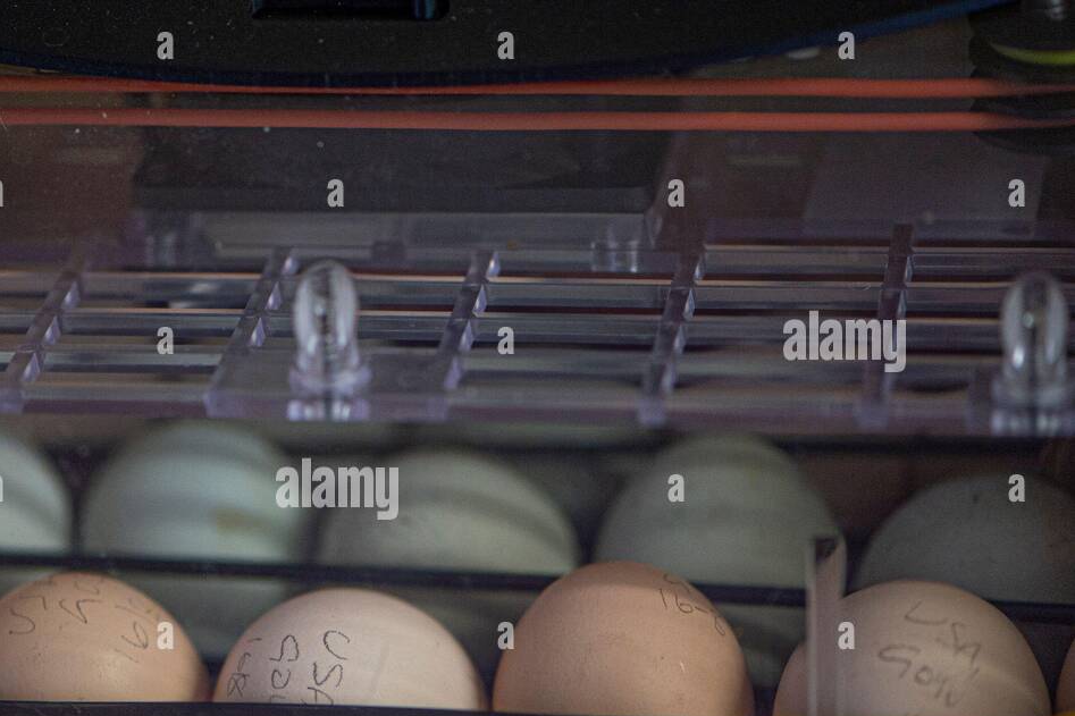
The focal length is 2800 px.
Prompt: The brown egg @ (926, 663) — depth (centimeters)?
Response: Along the camera's viewing axis, the brown egg @ (926, 663) is 52.3 centimeters out.

